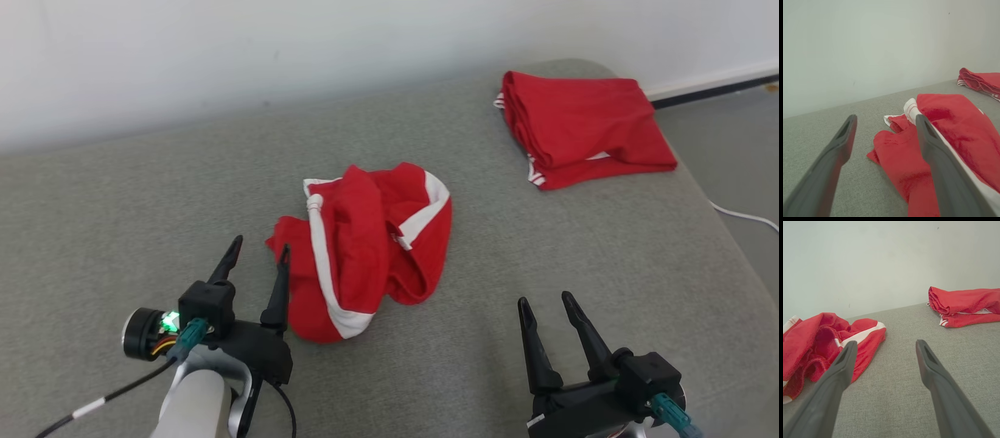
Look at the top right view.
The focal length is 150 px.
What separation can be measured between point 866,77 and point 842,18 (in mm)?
183

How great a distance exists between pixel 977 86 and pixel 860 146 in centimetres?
37.2

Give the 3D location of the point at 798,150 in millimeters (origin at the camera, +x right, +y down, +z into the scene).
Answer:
(-139, 62, 205)

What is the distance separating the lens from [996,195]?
113mm

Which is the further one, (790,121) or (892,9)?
(892,9)

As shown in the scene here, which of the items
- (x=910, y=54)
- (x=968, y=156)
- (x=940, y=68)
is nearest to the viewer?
(x=968, y=156)

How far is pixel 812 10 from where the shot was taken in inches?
14.12

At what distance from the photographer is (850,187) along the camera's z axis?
165 millimetres

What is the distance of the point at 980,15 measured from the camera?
2.054 feet

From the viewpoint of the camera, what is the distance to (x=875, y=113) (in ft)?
0.988

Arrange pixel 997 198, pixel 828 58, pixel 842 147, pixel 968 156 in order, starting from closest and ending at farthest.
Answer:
1. pixel 842 147
2. pixel 997 198
3. pixel 968 156
4. pixel 828 58

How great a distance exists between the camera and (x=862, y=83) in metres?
0.512

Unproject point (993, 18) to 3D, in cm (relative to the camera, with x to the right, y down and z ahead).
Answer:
(45.9, -40.3, 67.0)

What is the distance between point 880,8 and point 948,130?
42.7 cm

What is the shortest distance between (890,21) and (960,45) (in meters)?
0.351

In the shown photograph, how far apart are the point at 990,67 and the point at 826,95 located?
33.50 inches

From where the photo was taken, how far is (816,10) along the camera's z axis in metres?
0.363

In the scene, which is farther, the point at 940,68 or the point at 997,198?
the point at 940,68

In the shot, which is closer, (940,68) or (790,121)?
(790,121)

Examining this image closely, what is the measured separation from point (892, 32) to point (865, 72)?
156 millimetres

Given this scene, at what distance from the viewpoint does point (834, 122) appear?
0.886ft

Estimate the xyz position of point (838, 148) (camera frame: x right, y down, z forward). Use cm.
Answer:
(-2.9, 2.2, 7.8)

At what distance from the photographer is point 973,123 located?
6.38 inches
